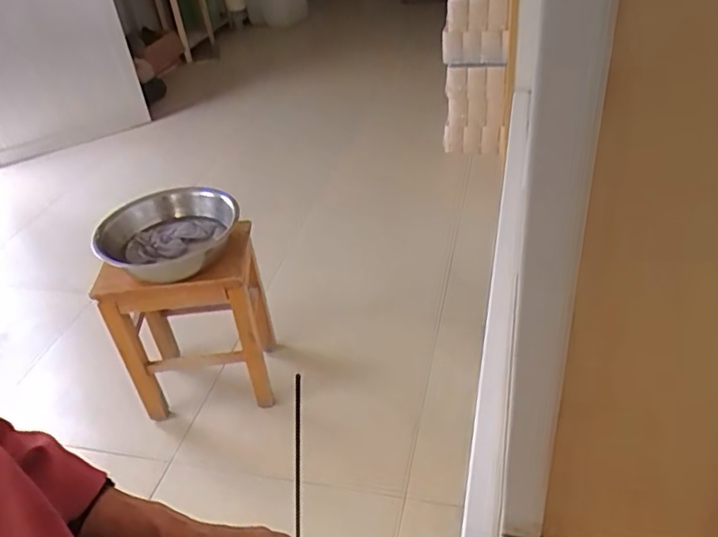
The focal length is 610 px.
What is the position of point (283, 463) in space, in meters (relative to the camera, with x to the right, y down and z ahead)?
(-0.213, 0.549, 1.717)

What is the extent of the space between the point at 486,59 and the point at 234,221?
57.65 inches

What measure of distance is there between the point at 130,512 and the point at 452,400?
1.29 metres

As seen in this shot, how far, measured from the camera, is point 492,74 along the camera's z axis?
8.333 ft

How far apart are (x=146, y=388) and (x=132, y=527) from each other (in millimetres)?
1254

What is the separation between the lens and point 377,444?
5.101 feet

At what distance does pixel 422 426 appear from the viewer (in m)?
1.54

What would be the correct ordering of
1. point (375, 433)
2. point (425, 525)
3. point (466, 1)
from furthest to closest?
point (466, 1) → point (375, 433) → point (425, 525)

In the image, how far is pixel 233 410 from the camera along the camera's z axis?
1.72 meters

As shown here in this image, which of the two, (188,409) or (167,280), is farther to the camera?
(188,409)

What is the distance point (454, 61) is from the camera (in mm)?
2661

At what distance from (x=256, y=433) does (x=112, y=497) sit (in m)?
1.32

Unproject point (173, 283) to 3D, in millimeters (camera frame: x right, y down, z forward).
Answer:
(-416, 33, 1366)

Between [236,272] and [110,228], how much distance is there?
1.016 ft

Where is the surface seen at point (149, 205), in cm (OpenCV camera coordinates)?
(-52.2, -15.6, 151.5)

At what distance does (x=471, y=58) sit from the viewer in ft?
8.22

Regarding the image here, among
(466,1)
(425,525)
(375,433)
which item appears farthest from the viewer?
(466,1)

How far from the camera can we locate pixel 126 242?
139.4 cm

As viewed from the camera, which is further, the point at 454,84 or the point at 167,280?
the point at 454,84

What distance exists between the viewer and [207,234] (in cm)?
152.9

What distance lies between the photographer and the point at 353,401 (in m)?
1.66

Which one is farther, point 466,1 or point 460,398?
point 466,1

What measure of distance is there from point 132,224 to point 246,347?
409mm
